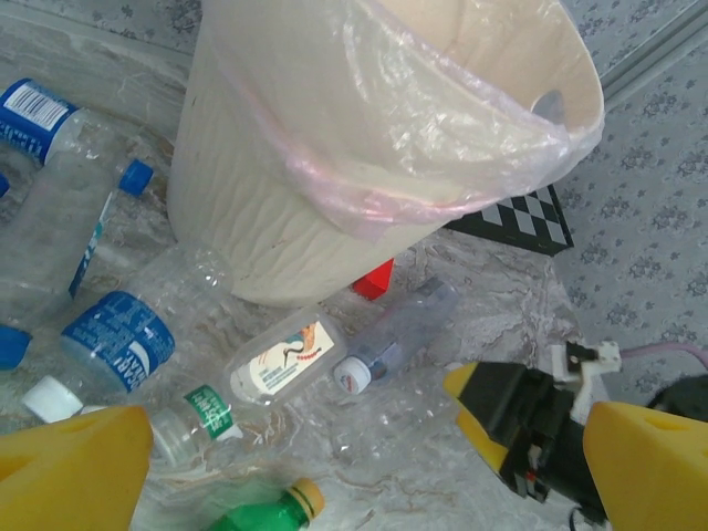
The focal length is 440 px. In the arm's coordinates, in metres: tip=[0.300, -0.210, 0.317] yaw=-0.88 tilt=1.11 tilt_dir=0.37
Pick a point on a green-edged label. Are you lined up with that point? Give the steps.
Green-edged label: at (215, 414)
Spot straight below the gripper: (142, 504)
Offset right in the picture ≈ 0.028 m
Offset up in the picture ≈ 0.057 m
Picture right, in the arm's axes = (cos(yaw), sin(yaw)) = (cos(-0.88), sin(-0.88)) = (0.637, -0.771)
Picture up, in the arm's axes = (-sin(yaw), cos(yaw)) = (0.771, 0.637)
Move = offset right × picture right + offset up × picture up = 0.028 × (0.637, -0.771) + 0.057 × (0.771, 0.637) = (0.062, 0.015) m
Target = tip + move = (0.300, -0.210) + (0.062, 0.015) = (0.362, -0.195) m
Length of the move = √(0.062² + 0.015²) = 0.064 m
Lined up (within 0.02 m)? 0.064 ≥ 0.02, so no
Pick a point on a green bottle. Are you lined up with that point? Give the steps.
Green bottle: at (301, 502)
Spot straight below the gripper: (142, 504)
Offset right in the picture ≈ 0.103 m
Offset up in the picture ≈ 0.004 m
Picture right, in the arm's axes = (cos(yaw), sin(yaw)) = (cos(-0.88), sin(-0.88)) = (0.637, -0.771)
Picture up, in the arm's axes = (-sin(yaw), cos(yaw)) = (0.771, 0.637)
Move = offset right × picture right + offset up × picture up = 0.103 × (0.637, -0.771) + 0.004 × (0.771, 0.637) = (0.069, -0.077) m
Target = tip + move = (0.300, -0.210) + (0.069, -0.077) = (0.369, -0.287) m
Length of the move = √(0.069² + (-0.077)²) = 0.103 m
Lined up (within 0.02 m)? 0.103 ≥ 0.02, so no
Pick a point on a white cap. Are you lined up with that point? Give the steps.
White cap: at (352, 375)
Spot straight below the gripper: (142, 504)
Offset right in the picture ≈ 0.145 m
Offset up in the picture ≈ 0.109 m
Picture right, in the arm's axes = (cos(yaw), sin(yaw)) = (cos(-0.88), sin(-0.88)) = (0.637, -0.771)
Picture up, in the arm's axes = (-sin(yaw), cos(yaw)) = (0.771, 0.637)
Move = offset right × picture right + offset up × picture up = 0.145 × (0.637, -0.771) + 0.109 × (0.771, 0.637) = (0.176, -0.042) m
Target = tip + move = (0.300, -0.210) + (0.176, -0.042) = (0.476, -0.252) m
Length of the move = √(0.176² + (-0.042)²) = 0.181 m
Lined up (within 0.02 m)? 0.181 ≥ 0.02, so no
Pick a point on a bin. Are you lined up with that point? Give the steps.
Bin: at (347, 126)
Spot straight below the gripper: (142, 504)
Offset right in the picture ≈ 0.013 m
Offset up in the picture ≈ 0.143 m
Picture right, in the arm's axes = (cos(yaw), sin(yaw)) = (cos(-0.88), sin(-0.88)) = (0.637, -0.771)
Picture up, in the arm's axes = (-sin(yaw), cos(yaw)) = (0.771, 0.637)
Move = offset right × picture right + offset up × picture up = 0.013 × (0.637, -0.771) + 0.143 × (0.771, 0.637) = (0.119, 0.081) m
Target = tip + move = (0.300, -0.210) + (0.119, 0.081) = (0.419, -0.129) m
Length of the move = √(0.119² + 0.081²) = 0.144 m
Lined up (within 0.02 m)? 0.144 ≥ 0.02, so no
